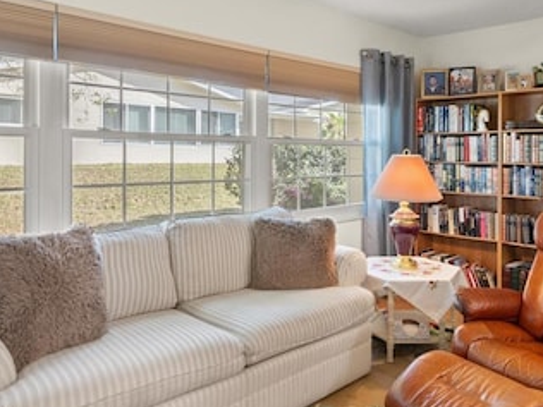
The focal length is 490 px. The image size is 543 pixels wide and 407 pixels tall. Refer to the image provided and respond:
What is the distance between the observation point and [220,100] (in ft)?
10.9

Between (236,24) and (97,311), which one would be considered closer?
(97,311)

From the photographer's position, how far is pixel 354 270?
9.65ft

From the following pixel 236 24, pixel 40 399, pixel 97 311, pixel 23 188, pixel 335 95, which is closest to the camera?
pixel 40 399

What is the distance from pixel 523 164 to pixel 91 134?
3134mm

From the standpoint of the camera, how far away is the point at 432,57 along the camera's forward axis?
4.49 m

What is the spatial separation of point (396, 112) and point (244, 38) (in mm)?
1594

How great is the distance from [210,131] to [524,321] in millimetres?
2170

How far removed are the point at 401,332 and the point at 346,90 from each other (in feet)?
6.24

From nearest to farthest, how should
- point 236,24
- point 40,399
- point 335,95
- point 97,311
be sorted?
point 40,399 < point 97,311 < point 236,24 < point 335,95

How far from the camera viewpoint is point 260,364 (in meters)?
2.30

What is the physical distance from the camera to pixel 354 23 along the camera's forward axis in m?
3.89

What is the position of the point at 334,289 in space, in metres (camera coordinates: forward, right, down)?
(2.77, 0.36, 0.47)

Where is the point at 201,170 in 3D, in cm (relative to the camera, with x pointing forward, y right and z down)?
(329, -45, -23)

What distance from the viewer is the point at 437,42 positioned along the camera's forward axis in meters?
4.44

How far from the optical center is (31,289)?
2.00 meters

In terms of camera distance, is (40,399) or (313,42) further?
(313,42)

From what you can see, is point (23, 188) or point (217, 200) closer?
point (23, 188)

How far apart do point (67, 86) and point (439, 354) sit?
7.38 ft

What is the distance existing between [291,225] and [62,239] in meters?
1.21

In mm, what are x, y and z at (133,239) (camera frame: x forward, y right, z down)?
(2565, -683, 167)

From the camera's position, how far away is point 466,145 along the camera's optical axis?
409 centimetres

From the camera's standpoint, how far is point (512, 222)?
12.6 ft
